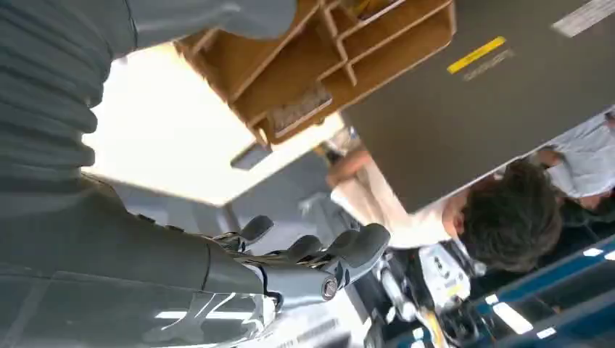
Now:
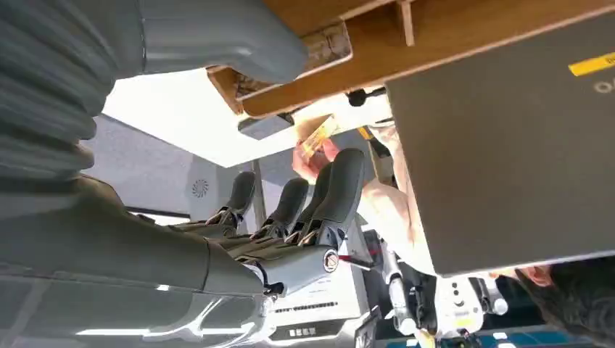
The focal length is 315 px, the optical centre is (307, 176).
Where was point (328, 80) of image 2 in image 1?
[317, 113]
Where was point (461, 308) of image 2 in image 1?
[448, 279]
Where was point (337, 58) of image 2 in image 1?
[324, 101]
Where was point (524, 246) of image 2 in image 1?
[453, 181]
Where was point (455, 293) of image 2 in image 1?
[439, 266]
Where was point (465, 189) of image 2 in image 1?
[411, 158]
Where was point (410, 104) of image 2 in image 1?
[360, 114]
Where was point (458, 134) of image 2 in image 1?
[396, 126]
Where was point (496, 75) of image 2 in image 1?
[408, 83]
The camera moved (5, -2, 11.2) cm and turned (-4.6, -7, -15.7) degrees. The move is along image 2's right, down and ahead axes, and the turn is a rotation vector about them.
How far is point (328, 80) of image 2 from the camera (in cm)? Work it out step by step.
Match in image 1: (317, 113)
Lens distortion: small
With the camera's turn undone = (317, 113) rotated by (4.6, 7, 15.7) degrees = (377, 96)
Shift in x = 377 - 328 = 49 px
Pixels from centre = 377 - 307 = 70 px
Depth = (focal length * move right - pixels from centre * move ahead) / shift = (315 * 5 - 70 * 11.2) / 49 = (1575 - 784) / 49 = 791 / 49 = 16.1 cm
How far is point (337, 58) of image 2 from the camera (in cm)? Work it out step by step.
Match in image 1: (324, 101)
Lens distortion: small
With the camera's turn undone = (324, 101) rotated by (4.6, 7, 15.7) degrees = (388, 85)
Shift in x = 388 - 337 = 51 px
Pixels from centre = 388 - 307 = 81 px
Depth = (focal length * move right - pixels from centre * move ahead) / shift = (315 * 5 - 81 * 11.2) / 51 = (1575 - 907.2) / 51 = 667.8 / 51 = 13.1 cm
